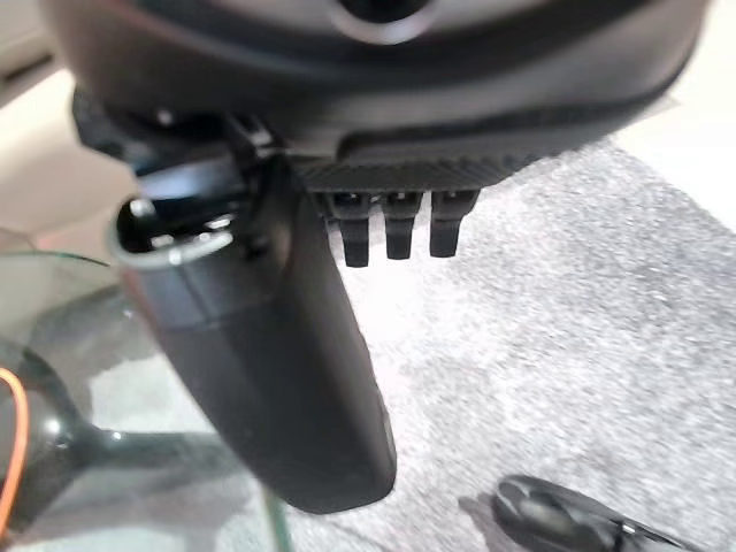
Relative to the camera, point 593,212 sits at a depth of 500 millimetres.
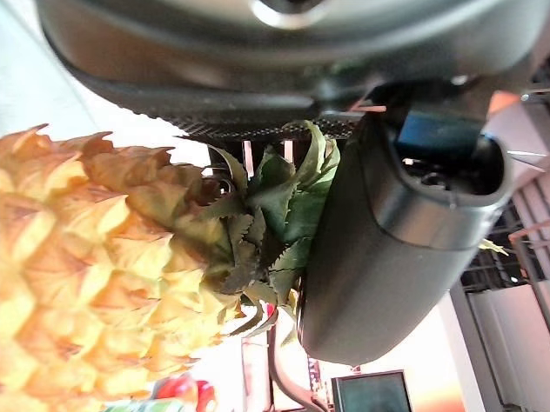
Relative to the camera, point 18,317 sits at a depth of 70 millimetres.
